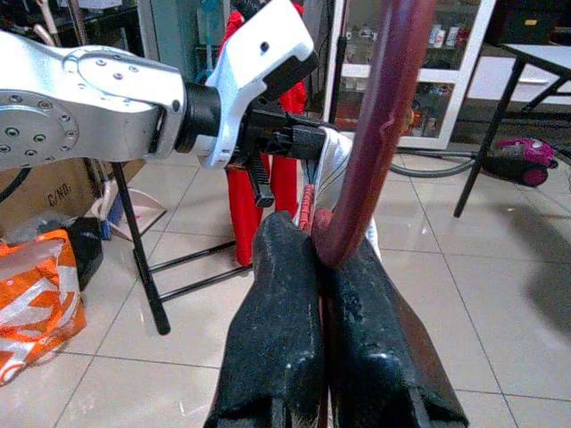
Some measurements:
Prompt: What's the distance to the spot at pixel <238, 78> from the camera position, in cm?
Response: 22.6

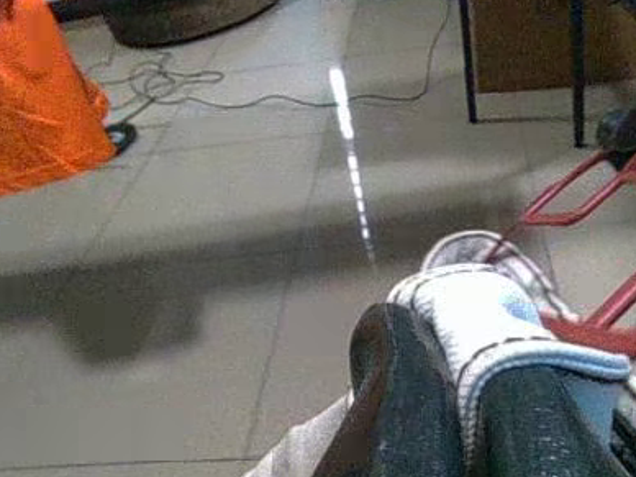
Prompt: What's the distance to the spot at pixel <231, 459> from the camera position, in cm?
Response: 110.0

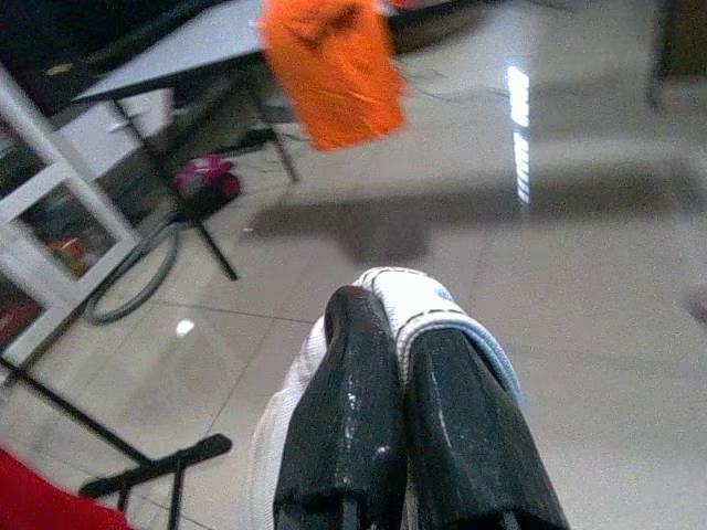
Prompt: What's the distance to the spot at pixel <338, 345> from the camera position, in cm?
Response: 7.2

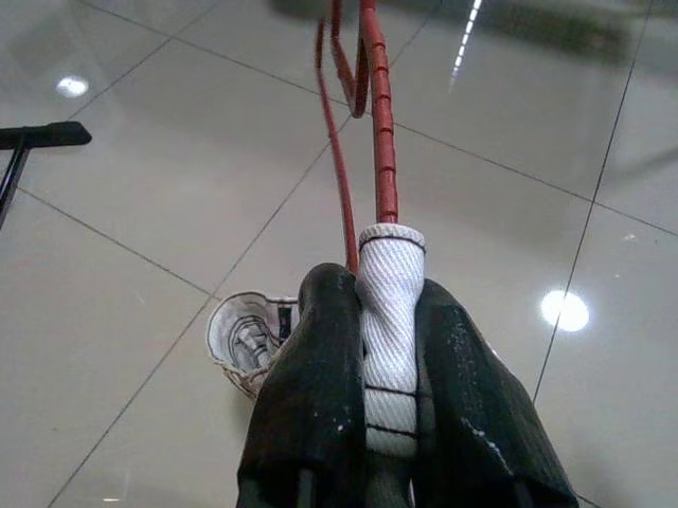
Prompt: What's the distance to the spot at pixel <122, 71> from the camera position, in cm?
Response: 104.2

